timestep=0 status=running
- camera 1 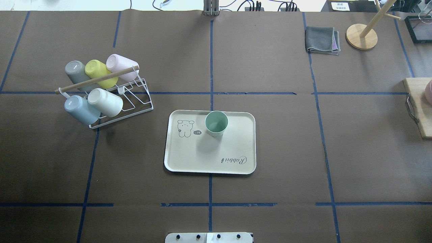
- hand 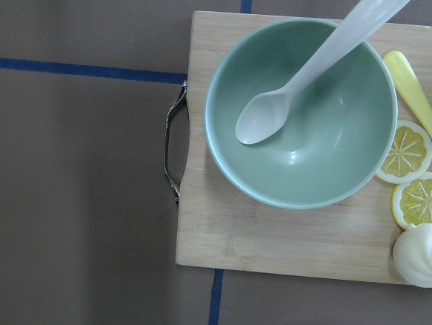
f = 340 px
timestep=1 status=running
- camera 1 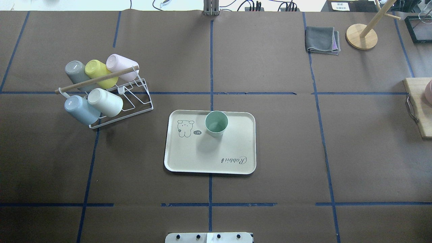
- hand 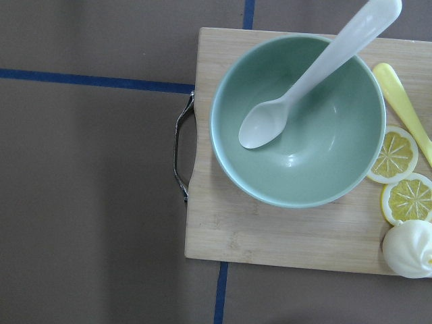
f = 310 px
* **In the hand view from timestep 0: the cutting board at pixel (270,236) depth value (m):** 0.329
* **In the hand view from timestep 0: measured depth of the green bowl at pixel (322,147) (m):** 0.293
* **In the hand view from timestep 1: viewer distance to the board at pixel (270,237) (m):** 0.328
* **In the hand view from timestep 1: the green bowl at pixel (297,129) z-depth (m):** 0.300
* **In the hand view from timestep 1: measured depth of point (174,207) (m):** 0.343
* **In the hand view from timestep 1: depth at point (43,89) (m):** 0.337
